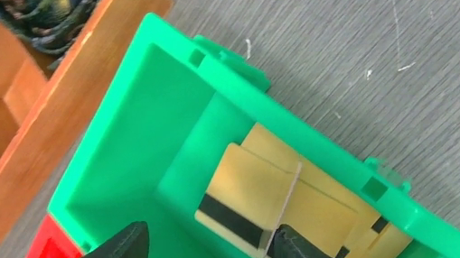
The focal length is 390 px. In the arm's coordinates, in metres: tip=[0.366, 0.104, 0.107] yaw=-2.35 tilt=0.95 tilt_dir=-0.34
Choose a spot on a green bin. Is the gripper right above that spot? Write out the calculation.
Green bin: pixel (136, 136)
Going straight down, the gripper lands at: (284, 212)
Error right in the picture ≈ -0.068 m
Error up in the picture ≈ 0.042 m
Picture right, in the arm's axes = (cos(yaw), sin(yaw)) = (cos(-2.35), sin(-2.35)) = (-0.703, -0.711)
Picture up, in the arm's axes = (-sin(yaw), cos(yaw)) = (0.711, -0.703)
Move = error right × picture right + error up × picture up = -0.068 × (-0.703, -0.711) + 0.042 × (0.711, -0.703) = (0.078, 0.019) m
Target = tip + move = (0.366, 0.104) + (0.078, 0.019) = (0.444, 0.123) m
Length of the move = √(0.078² + 0.019²) = 0.080 m
Lined up (within 0.02 m)? 0.080 ≥ 0.02, so no
